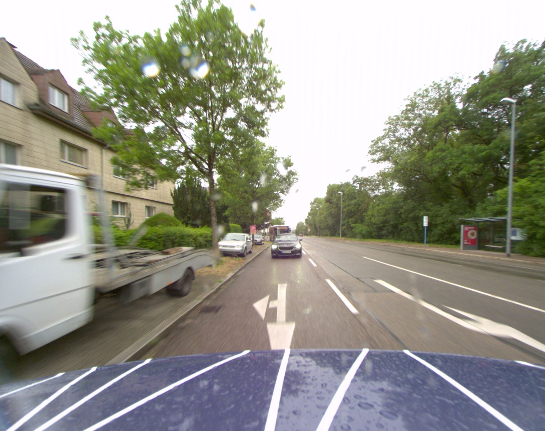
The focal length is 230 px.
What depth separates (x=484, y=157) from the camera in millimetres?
21573

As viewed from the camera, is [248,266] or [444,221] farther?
[444,221]

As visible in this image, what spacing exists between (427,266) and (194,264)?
9164 mm

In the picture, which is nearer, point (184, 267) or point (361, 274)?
point (184, 267)

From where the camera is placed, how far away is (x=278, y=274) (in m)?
8.98

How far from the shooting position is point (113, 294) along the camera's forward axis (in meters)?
3.18

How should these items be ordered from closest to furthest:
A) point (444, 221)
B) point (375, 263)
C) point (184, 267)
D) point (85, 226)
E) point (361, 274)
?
point (85, 226) → point (184, 267) → point (361, 274) → point (375, 263) → point (444, 221)

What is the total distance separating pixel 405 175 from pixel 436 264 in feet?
74.2

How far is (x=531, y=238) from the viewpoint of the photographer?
47.8 ft

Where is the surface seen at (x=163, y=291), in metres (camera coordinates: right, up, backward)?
(-2.03, -1.46, -4.44)

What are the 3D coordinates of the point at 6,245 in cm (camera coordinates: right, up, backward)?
(-233, -27, -220)

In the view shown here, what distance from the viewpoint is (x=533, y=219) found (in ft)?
46.0

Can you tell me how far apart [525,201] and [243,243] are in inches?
772

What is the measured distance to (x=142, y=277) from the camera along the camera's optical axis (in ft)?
13.6

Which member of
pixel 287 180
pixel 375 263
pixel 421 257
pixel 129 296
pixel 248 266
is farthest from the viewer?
pixel 287 180

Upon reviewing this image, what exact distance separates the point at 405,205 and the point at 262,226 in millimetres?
22405

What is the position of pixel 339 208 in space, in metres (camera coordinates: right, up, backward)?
(16.43, 1.68, -54.99)

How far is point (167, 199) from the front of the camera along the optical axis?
910 inches

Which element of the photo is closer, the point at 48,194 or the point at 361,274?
the point at 48,194

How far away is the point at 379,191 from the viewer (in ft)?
161

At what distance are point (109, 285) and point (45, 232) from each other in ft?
3.09

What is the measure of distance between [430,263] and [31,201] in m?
12.7

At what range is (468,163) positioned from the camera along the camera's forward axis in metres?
20.8
